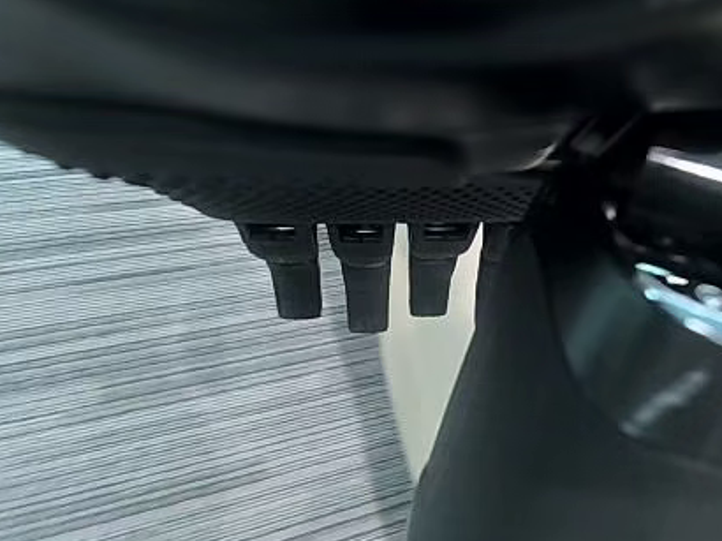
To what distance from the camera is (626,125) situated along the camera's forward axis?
58 mm

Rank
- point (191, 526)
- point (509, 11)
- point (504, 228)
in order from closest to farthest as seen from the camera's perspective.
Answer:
point (509, 11) < point (504, 228) < point (191, 526)

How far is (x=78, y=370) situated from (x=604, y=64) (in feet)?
2.207

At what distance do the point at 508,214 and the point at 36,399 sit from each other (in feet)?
2.151

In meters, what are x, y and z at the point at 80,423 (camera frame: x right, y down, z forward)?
(-0.294, 0.162, 0.601)

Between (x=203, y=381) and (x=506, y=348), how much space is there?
605mm

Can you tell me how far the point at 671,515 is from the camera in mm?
55

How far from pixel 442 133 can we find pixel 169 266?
65.6cm

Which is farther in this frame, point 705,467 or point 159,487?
point 159,487

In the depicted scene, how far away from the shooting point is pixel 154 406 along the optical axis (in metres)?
0.612

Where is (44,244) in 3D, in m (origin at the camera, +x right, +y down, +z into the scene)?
(-0.366, -0.031, 0.672)

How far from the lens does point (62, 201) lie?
2.271 ft

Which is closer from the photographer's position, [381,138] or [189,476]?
[381,138]

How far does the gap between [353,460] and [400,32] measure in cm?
60.5

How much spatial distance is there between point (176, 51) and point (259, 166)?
0.051ft

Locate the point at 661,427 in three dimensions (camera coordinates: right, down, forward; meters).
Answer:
(0.031, 0.016, 0.052)

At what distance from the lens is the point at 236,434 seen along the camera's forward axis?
0.607 m

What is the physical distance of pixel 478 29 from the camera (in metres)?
0.048

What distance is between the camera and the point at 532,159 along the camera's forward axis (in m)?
0.067

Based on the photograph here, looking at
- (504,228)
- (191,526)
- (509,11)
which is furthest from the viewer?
(191,526)

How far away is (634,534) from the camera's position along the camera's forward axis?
0.057 meters

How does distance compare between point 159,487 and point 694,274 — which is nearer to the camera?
point 694,274

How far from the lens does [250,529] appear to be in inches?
22.61
